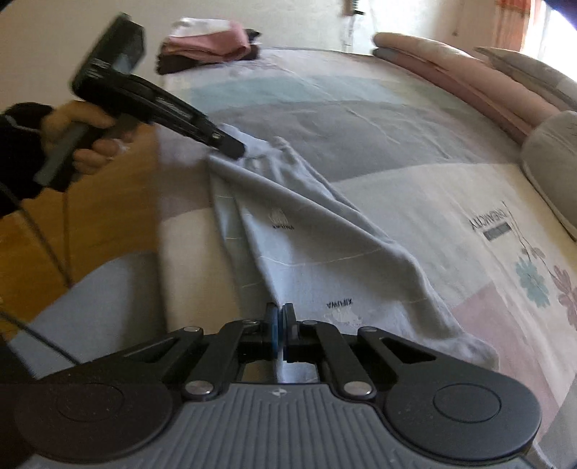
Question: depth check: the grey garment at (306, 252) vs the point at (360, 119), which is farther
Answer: The point at (360, 119) is the farther one.

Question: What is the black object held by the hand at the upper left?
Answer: A hand-held gripper

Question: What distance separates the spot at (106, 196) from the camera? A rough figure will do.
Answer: It's about 1026 mm away.

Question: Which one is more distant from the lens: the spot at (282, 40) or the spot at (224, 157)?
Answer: The spot at (282, 40), it's more distant.

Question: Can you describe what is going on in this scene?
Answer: A grey piece of cloth is being handled over the edge of a padded, floral-patterned piece of furniture. A person's hand at the upper left holds a black gripping tool near one end of the cloth, while another black gripper reaches in from the bottom. Cushions line the right side and an orange-brown floor shows on the left.

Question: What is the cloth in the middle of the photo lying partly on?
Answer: A padded, flower-patterned surface

